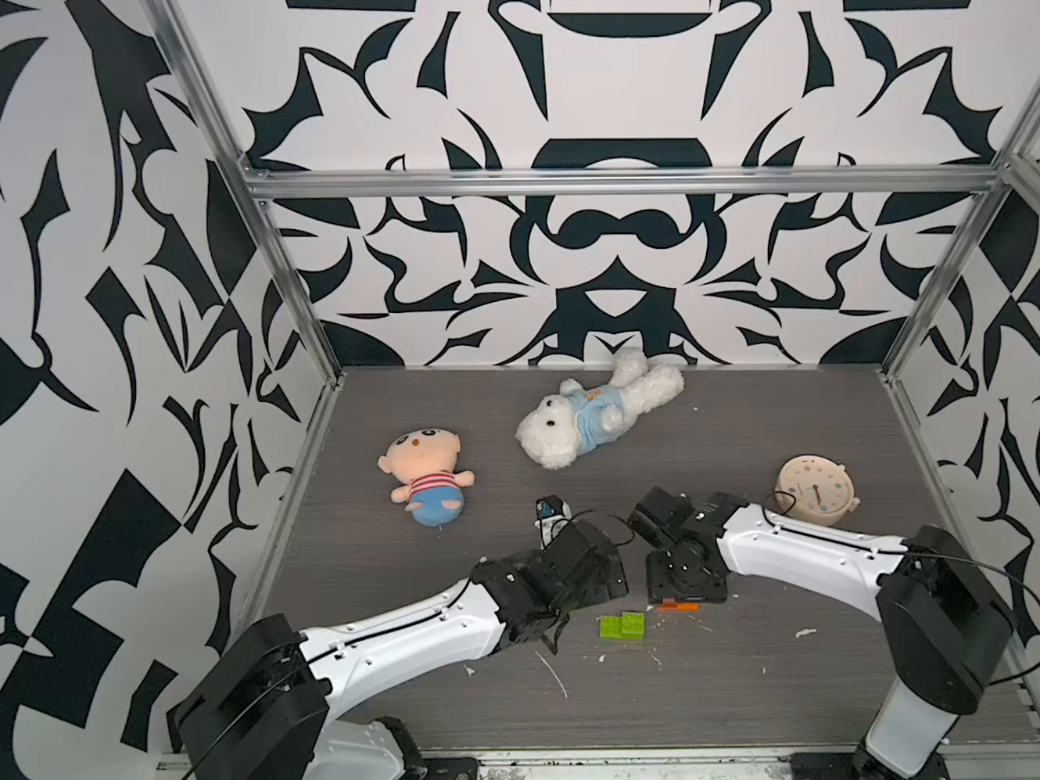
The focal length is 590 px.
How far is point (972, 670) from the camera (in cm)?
46.8
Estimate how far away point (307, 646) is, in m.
0.453
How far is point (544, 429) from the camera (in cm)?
102.1
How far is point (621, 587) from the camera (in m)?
0.757
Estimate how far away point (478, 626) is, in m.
0.551
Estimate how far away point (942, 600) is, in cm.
52.1
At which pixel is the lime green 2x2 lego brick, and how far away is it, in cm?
(631, 622), 86.8 cm
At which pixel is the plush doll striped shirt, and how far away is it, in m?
(428, 458), 0.990 m
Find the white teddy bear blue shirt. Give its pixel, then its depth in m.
(564, 425), 1.024 m
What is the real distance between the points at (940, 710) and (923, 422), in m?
0.834
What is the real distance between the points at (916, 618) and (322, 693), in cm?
45.0
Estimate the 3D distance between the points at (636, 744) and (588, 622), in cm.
17.7
